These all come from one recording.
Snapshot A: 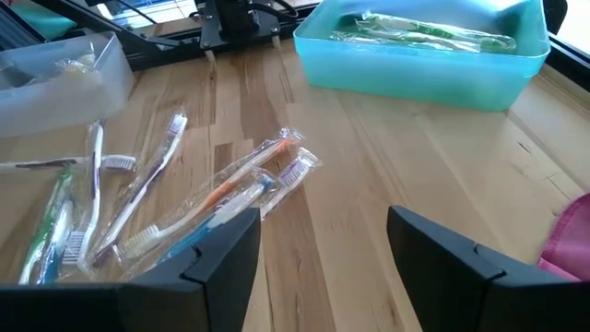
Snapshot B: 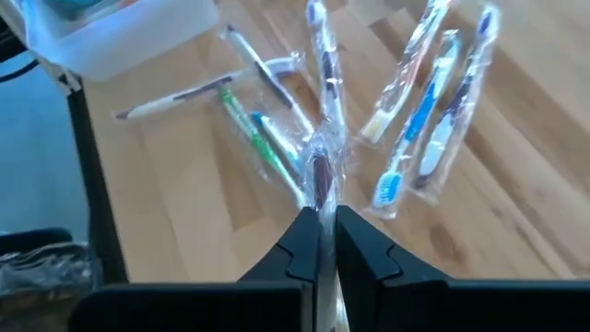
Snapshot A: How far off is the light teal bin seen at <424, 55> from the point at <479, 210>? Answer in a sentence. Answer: Going straight from the point at <479, 210> to the light teal bin seen at <424, 55> covers 0.158 meters.
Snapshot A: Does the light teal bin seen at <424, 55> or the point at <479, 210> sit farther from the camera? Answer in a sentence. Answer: Between the light teal bin seen at <424, 55> and the point at <479, 210>, the object deeper in the scene is the light teal bin seen at <424, 55>.
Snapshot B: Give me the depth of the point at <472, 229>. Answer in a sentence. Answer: The camera sees the point at <472, 229> at a depth of 0.232 meters.
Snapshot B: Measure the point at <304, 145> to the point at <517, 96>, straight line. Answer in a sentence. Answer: Between the point at <304, 145> and the point at <517, 96>, the distance is 0.195 meters.
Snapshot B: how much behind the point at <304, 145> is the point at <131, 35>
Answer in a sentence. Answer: Behind the point at <304, 145>, at a greater camera distance, sits the point at <131, 35>, by 0.043 meters.
